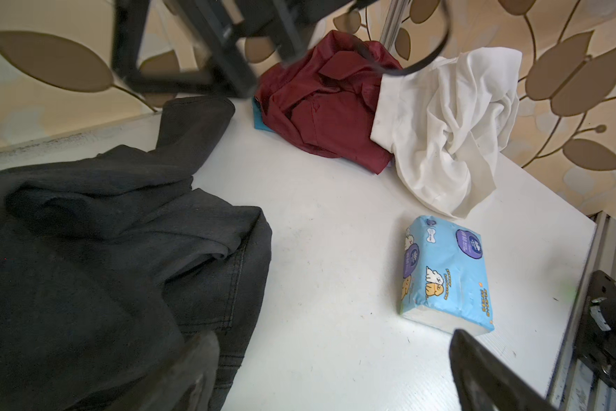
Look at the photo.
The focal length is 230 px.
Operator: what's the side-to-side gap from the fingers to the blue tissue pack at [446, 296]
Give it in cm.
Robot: 13.6 right
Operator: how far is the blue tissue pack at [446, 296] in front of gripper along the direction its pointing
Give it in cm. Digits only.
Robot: 14.5
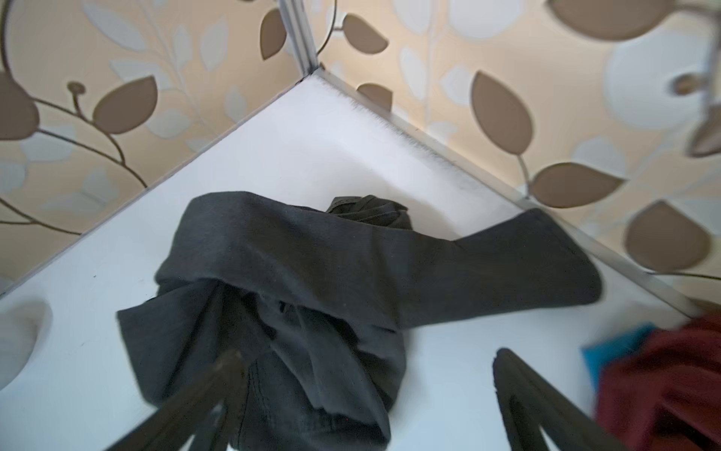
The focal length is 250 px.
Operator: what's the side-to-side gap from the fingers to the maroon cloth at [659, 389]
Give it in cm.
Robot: 26.1 right
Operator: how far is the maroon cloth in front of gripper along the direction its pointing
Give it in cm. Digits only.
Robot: 7.1
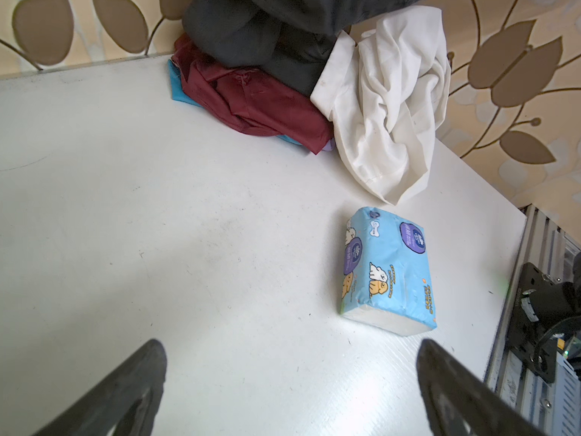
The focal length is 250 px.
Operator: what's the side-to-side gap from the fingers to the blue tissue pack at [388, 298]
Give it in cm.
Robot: 10.8 right
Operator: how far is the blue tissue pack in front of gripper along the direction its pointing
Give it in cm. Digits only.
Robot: 14.7
